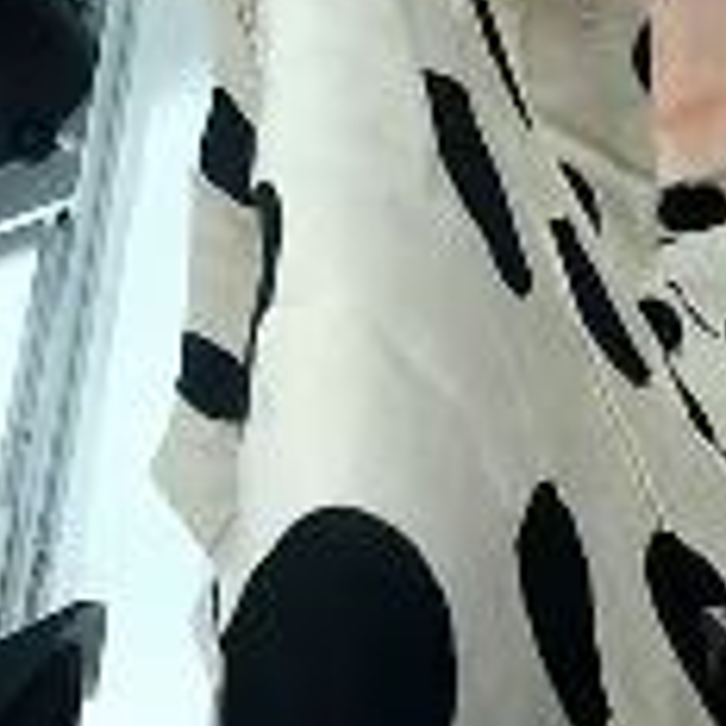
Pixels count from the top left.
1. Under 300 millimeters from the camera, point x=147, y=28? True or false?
False.
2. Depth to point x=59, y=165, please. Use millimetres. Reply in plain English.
From where the picture was taken, point x=59, y=165 is about 697 millimeters away.
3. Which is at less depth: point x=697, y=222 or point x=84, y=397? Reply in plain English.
Between point x=697, y=222 and point x=84, y=397, the lens is nearest to point x=697, y=222.
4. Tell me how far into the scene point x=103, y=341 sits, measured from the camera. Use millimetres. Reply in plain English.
In camera coordinates, point x=103, y=341 has a depth of 627 millimeters.
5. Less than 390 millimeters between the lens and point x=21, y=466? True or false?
False.
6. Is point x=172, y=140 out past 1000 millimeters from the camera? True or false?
False.
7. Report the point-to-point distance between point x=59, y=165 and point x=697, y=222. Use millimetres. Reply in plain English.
distance from point x=59, y=165 to point x=697, y=222 is roughly 330 millimeters
